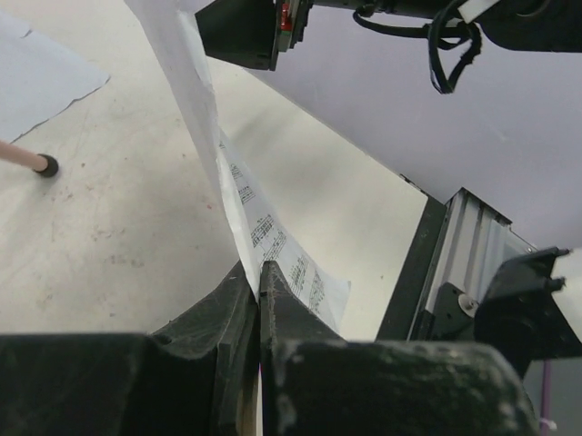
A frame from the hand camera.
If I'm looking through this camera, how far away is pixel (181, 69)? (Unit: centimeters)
The depth is 11.6 centimeters.

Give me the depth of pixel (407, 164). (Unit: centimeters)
I'd estimate 63.7 centimeters.

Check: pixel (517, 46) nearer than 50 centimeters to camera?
Yep.

